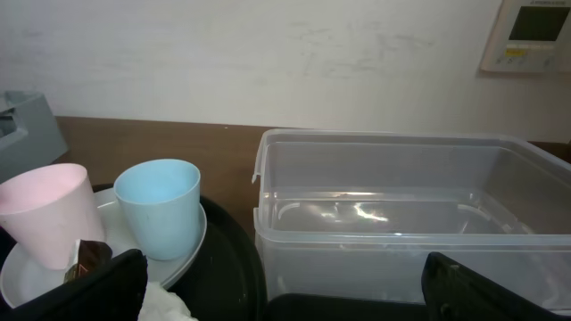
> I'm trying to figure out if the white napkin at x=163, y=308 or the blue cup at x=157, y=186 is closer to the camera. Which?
the white napkin
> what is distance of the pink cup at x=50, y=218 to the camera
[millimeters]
240 mm
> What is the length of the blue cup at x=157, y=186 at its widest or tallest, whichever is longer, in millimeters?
100 mm
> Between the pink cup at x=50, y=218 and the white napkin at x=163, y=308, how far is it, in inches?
5.0 in
